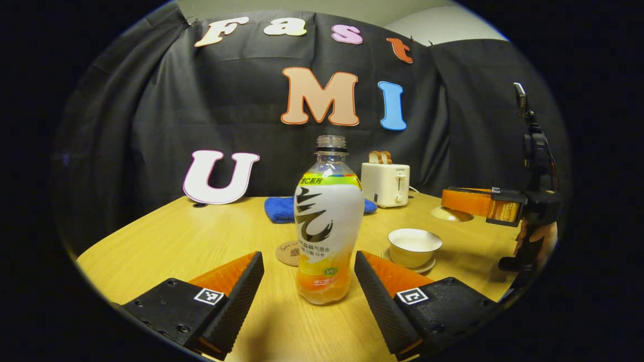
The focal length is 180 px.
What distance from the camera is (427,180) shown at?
2.647ft

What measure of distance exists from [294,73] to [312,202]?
30.75 inches

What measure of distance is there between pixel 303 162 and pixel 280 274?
1.843ft

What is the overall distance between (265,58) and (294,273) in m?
0.942

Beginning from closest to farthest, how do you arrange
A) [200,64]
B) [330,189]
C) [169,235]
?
[330,189] → [169,235] → [200,64]

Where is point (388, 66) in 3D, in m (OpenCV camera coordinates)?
(0.373, -0.685, 0.704)

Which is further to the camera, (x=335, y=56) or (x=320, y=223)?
(x=335, y=56)

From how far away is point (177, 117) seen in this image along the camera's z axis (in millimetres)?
555

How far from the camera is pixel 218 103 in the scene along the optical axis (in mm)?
617

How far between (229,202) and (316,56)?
2.791 ft

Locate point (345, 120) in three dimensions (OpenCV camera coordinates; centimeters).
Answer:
(10.7, -29.4, 71.6)

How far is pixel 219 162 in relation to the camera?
25.89 inches

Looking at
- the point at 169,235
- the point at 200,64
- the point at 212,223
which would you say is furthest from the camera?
the point at 200,64

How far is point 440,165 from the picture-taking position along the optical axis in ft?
2.631

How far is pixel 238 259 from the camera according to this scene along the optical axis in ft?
0.388

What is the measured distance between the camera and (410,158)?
30.52 inches

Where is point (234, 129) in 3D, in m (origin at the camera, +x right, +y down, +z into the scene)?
(-0.372, -0.251, 0.656)

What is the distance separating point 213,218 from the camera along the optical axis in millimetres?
432

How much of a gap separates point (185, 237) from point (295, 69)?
33.03 inches

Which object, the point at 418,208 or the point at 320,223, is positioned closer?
the point at 320,223

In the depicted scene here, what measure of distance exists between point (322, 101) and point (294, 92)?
13.1cm

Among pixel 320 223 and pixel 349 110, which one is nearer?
pixel 320 223

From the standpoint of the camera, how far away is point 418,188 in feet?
2.666
